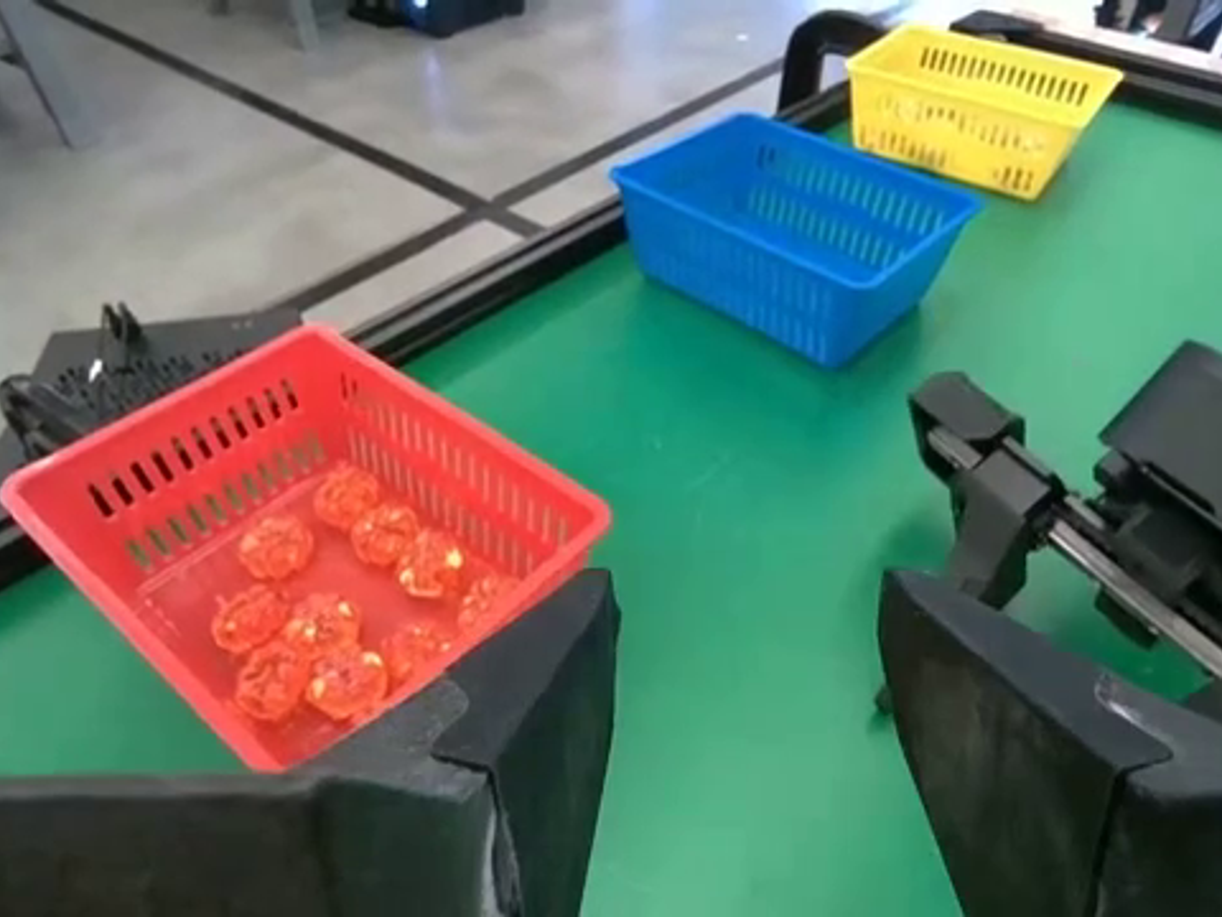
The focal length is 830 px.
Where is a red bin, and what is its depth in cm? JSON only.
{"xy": [311, 546], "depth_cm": 30.0}
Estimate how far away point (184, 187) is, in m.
1.937
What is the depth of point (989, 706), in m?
0.075
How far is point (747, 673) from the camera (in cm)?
28.0
